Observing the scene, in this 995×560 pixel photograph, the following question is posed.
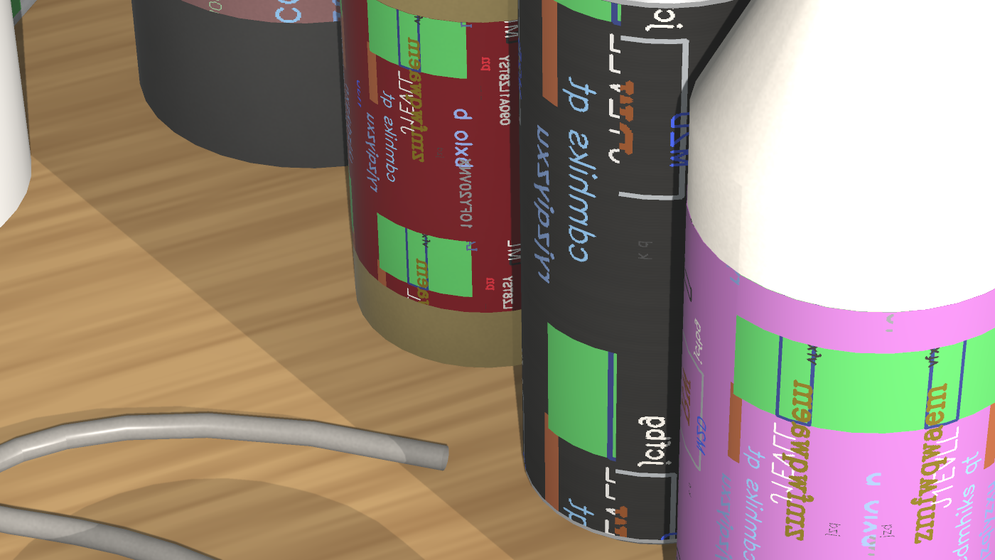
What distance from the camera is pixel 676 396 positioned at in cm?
59.5

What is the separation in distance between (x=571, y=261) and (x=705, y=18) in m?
0.062

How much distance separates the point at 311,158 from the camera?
0.725 m

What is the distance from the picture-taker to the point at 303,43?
706mm

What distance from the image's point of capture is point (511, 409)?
2.157 feet

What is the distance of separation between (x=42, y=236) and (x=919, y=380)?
257 millimetres

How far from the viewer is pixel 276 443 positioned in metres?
0.648

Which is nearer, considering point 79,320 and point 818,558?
point 818,558

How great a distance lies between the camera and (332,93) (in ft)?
2.345

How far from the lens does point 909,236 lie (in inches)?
19.67

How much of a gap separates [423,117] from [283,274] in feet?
0.255

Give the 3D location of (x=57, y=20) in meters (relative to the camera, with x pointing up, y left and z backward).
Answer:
(0.064, 0.109, -0.778)

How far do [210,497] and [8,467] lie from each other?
43mm

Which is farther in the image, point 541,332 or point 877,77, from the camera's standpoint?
point 541,332

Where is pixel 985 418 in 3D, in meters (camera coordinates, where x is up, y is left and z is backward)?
(-0.023, -0.083, -0.531)

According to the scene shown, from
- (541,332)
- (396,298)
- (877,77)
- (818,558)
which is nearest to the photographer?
(877,77)

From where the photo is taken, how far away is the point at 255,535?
2.060 feet

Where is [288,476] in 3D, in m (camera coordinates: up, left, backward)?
(-0.040, 0.043, -0.642)

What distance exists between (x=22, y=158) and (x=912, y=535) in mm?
261

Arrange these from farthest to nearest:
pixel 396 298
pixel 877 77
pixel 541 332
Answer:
pixel 396 298 → pixel 541 332 → pixel 877 77

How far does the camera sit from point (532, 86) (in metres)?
0.570

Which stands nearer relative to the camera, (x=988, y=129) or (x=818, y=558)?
(x=988, y=129)
